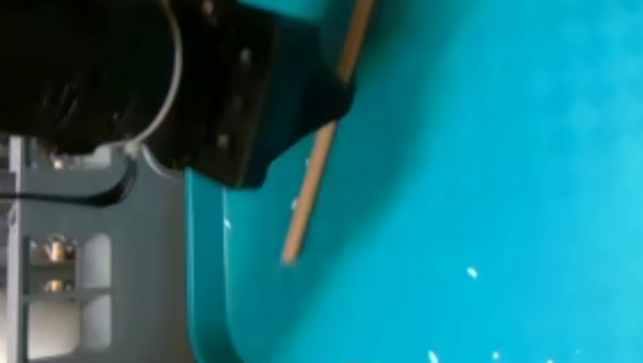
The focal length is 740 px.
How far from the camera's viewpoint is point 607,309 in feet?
0.907

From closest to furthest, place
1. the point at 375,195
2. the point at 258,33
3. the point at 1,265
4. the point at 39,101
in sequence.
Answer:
the point at 39,101
the point at 258,33
the point at 375,195
the point at 1,265

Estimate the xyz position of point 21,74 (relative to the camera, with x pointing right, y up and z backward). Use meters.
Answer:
(-0.085, 0.031, -0.222)

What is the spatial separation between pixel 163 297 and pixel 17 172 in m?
0.103

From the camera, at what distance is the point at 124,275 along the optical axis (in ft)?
1.356

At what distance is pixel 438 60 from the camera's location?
0.333 m

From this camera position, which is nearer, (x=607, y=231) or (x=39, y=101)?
(x=39, y=101)

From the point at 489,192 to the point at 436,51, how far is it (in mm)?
71

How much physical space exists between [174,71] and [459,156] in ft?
0.430

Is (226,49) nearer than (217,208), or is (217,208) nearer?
(226,49)

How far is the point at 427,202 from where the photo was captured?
1.096 ft

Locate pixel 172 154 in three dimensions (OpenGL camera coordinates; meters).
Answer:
(-0.054, 0.011, -0.286)

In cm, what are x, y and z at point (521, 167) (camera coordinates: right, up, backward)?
(8.4, 0.6, -30.3)

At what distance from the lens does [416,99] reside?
0.341 m

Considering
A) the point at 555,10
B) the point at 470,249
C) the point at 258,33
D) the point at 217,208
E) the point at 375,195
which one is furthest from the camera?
the point at 217,208

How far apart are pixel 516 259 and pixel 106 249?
22.0cm

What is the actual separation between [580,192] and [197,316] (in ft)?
0.734

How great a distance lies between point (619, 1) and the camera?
10.92 inches

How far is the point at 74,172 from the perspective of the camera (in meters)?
0.400

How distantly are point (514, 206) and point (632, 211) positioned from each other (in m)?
0.051

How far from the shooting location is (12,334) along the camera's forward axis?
0.373m

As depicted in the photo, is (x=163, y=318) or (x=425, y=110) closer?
(x=425, y=110)

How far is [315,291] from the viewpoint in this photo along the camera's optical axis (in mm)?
378
